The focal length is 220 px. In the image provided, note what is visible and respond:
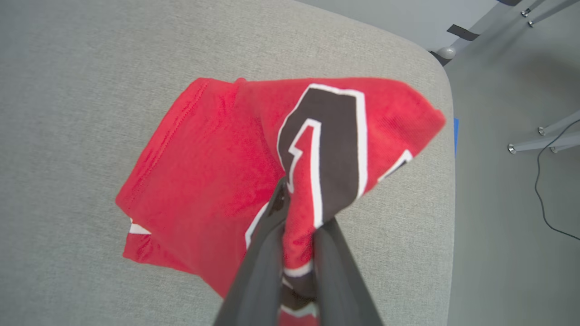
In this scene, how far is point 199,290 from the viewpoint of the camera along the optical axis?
0.213m

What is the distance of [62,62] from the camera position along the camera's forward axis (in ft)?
0.751

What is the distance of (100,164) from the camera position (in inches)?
8.46

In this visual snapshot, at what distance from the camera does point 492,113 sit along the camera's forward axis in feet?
3.261

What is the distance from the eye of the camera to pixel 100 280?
7.93 inches

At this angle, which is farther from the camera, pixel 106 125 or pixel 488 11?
pixel 488 11

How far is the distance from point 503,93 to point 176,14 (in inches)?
56.26

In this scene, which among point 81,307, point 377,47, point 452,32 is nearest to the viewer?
point 81,307

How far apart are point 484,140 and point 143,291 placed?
127.0 cm

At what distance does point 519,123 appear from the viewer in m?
1.016

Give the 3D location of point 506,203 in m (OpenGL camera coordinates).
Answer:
(0.929, -0.178, -0.912)

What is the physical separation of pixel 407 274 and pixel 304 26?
0.346 m

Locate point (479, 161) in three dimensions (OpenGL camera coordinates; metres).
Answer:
(0.823, 0.000, -0.936)

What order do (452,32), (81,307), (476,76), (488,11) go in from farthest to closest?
(476,76), (452,32), (488,11), (81,307)

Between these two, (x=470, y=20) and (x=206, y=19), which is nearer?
(x=206, y=19)

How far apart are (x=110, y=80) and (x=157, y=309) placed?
23.8 cm

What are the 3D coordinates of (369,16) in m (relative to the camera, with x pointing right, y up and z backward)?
(0.182, 0.328, -0.492)

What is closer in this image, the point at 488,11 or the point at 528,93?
the point at 488,11

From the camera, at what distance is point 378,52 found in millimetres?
323

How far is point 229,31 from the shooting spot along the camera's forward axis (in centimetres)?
27.9

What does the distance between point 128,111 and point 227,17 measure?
0.170 metres

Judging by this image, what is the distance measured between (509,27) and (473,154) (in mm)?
850

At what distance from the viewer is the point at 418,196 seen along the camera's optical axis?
279 millimetres
